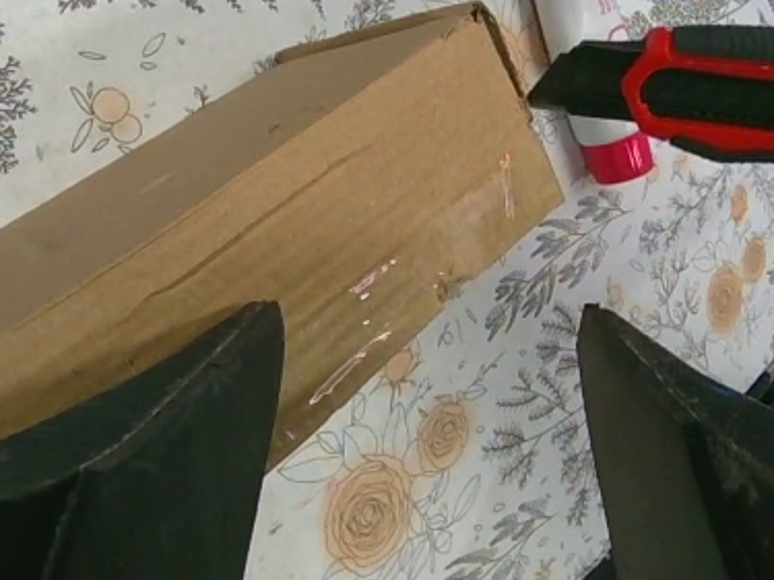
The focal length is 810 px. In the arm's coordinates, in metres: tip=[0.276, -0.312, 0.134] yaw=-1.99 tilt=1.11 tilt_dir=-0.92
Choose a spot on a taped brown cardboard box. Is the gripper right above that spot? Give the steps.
Taped brown cardboard box: at (349, 186)
Spot straight below the gripper: (364, 317)
Gap right in the image ~ -0.005 m
Gap up in the image ~ 0.025 m
Image right, in the arm's axes = (cos(yaw), sin(yaw)) = (cos(-1.99), sin(-1.99)) = (-0.407, -0.913)
Image up, in the arm's axes = (-sin(yaw), cos(yaw)) = (0.913, -0.407)
Move = gap right * image right + gap up * image up = -0.005 * (-0.407, -0.913) + 0.025 * (0.913, -0.407) = (0.025, -0.006) m
Goal = tip + move = (0.276, -0.312) + (0.025, -0.006) = (0.301, -0.318) m
Length of the move = sqrt(0.025**2 + (-0.006)**2) = 0.026 m
Lined up (within 0.02 m)? 0.026 >= 0.02, so no
